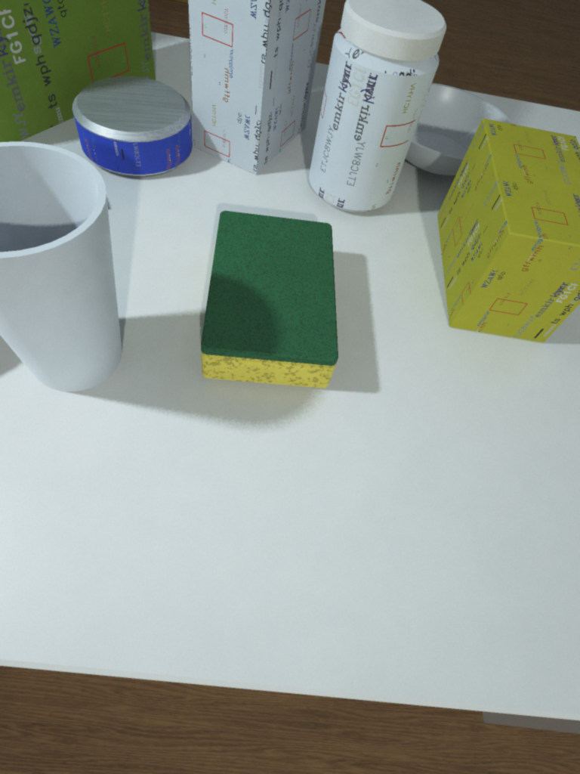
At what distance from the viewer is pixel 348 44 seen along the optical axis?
0.289 meters

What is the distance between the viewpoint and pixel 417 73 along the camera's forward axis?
0.945ft

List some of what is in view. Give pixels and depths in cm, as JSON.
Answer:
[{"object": "cup", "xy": [60, 274], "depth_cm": 18.3}, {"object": "box", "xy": [513, 233], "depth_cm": 25.4}]

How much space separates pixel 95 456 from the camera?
239 millimetres

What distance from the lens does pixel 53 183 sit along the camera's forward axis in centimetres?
21.2

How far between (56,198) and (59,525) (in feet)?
0.494

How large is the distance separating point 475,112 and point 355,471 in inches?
14.74

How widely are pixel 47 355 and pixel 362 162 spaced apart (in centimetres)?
24.3

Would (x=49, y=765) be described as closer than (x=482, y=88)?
Yes

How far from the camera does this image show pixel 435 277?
13.56 inches

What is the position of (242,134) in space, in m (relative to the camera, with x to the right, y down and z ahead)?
(-0.036, -0.192, 0.360)

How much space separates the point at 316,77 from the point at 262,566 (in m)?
0.478

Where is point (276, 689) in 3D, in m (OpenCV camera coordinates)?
(-0.006, 0.126, 0.197)

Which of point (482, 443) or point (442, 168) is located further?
point (442, 168)

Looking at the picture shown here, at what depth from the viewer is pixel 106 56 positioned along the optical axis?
1.259 ft

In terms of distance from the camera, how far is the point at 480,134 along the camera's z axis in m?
0.317

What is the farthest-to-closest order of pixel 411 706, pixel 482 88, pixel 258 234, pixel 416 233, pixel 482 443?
pixel 482 88
pixel 411 706
pixel 416 233
pixel 258 234
pixel 482 443

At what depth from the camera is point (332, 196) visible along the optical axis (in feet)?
1.183
